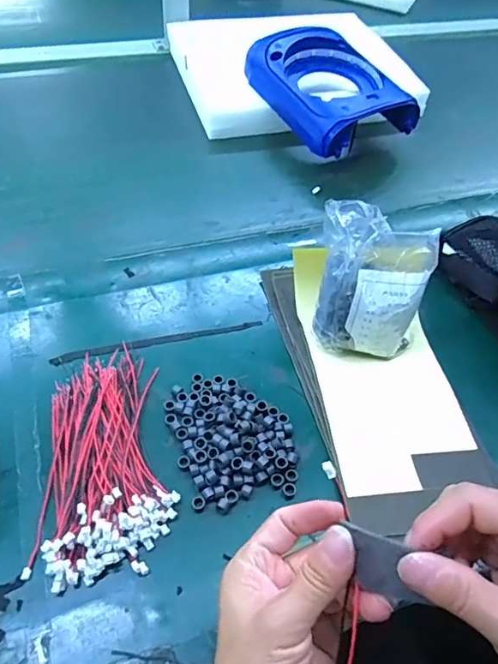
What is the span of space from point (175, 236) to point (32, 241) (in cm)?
16.0

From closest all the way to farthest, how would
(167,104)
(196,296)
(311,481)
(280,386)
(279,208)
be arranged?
(311,481), (280,386), (196,296), (279,208), (167,104)

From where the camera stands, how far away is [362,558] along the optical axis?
254mm

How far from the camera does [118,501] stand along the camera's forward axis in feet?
1.19

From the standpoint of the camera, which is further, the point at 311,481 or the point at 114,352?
the point at 114,352

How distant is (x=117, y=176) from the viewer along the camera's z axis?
2.170 feet

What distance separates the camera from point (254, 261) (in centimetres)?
56.1

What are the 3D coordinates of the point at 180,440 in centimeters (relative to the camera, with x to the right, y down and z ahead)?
(-5.6, 8.9, 41.2)

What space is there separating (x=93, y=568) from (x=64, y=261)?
325mm

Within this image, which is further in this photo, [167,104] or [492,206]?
[167,104]

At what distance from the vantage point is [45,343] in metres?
0.47

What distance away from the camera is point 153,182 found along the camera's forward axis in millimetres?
650

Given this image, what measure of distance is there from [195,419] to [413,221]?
386 mm

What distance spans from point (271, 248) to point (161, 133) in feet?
0.97

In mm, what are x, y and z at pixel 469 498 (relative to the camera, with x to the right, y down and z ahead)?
(105, 80, 242)

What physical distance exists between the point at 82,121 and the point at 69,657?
0.69m

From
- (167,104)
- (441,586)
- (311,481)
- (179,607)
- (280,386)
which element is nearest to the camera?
(441,586)

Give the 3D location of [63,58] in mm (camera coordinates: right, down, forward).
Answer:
(-310, -457, 841)

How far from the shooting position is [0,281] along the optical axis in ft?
1.68

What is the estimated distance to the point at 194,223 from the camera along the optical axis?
1.975 feet

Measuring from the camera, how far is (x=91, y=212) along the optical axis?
0.61 metres

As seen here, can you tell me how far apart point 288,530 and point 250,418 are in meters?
0.13
